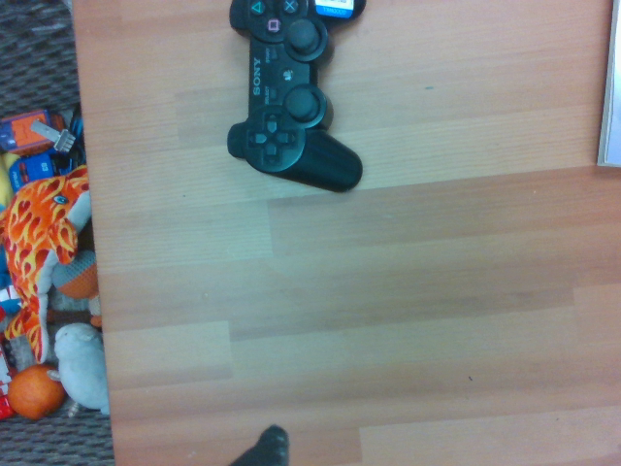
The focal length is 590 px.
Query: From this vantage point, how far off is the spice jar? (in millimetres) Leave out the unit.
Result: Not in view.
